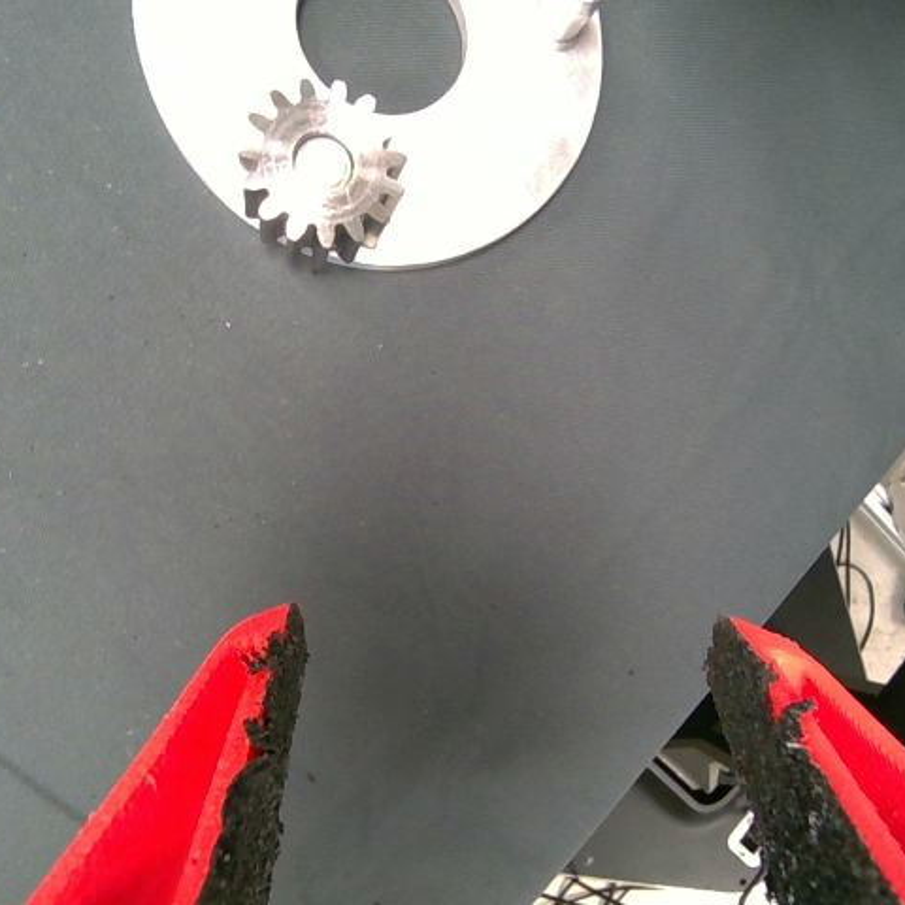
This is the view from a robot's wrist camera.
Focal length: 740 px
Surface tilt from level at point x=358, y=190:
16 degrees
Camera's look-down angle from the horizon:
76 degrees
